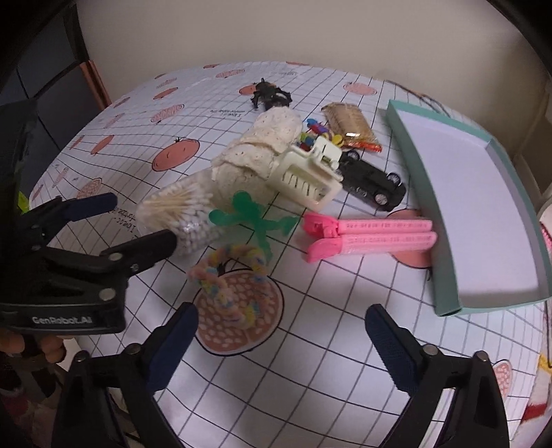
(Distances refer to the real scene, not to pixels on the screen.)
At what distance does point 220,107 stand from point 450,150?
1.202 ft

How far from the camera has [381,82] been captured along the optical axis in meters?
0.36

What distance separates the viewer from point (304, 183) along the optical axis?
0.16 meters

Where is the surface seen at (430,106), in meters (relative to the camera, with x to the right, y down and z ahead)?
(0.323, -0.262, 0.311)

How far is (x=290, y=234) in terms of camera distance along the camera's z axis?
0.17m

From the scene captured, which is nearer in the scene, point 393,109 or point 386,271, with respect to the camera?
point 386,271

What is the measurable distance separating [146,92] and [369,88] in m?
0.64

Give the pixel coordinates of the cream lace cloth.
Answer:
(258, 148)

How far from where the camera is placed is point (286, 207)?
0.18 meters

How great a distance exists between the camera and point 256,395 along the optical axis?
104mm

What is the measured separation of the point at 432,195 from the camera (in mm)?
146

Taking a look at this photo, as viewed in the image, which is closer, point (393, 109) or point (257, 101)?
point (393, 109)

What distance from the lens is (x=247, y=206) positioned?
0.16 m

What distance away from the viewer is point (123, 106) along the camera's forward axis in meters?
0.48

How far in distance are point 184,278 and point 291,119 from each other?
6.65 inches

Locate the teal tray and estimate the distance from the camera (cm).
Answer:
(446, 276), 11.5 cm

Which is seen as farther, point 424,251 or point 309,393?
point 424,251

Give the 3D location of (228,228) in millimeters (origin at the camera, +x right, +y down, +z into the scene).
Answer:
(-39, 3, 172)

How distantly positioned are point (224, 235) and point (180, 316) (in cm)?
9.5

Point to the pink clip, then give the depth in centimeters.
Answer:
[370, 236], 13.5 centimeters

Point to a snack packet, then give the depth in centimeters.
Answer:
(349, 127), 20.8 centimeters

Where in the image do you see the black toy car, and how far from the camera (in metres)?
(373,179), 0.160 metres
